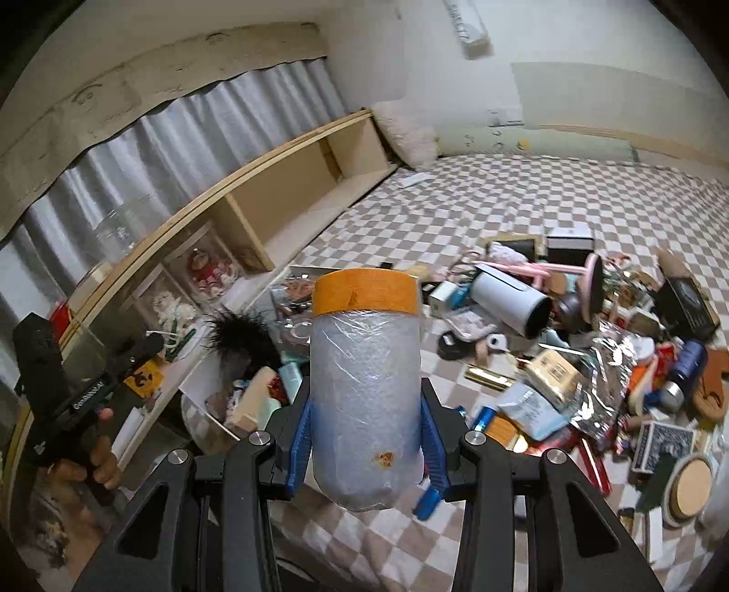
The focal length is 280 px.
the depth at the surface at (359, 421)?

8.6 cm.

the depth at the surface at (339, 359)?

9.2 cm.

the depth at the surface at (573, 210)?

54.1 cm.

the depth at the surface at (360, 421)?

8.6 cm.

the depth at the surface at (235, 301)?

69.5 cm.

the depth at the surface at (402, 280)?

10.0 cm.

